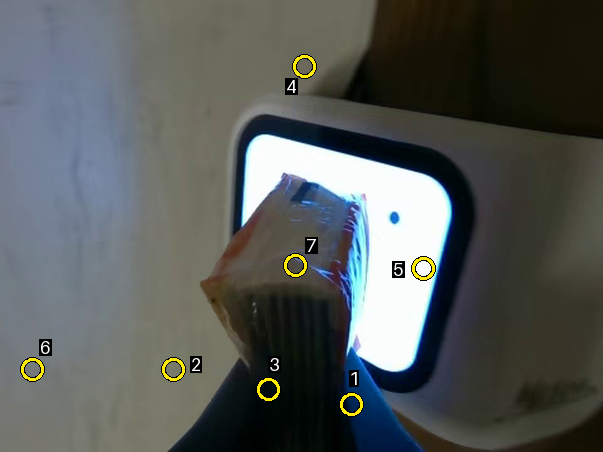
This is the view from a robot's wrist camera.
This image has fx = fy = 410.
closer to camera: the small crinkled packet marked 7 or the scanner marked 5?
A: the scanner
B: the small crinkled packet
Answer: B
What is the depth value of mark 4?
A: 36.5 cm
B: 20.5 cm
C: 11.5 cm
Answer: B
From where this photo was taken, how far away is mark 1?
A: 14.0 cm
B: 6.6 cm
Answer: B
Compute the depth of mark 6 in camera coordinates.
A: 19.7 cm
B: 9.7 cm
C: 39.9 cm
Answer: A
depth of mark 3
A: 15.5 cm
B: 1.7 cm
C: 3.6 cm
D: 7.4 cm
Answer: D
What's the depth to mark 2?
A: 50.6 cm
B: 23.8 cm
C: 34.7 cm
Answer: B
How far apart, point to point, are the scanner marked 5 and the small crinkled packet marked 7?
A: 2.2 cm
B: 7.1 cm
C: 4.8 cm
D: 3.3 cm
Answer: C
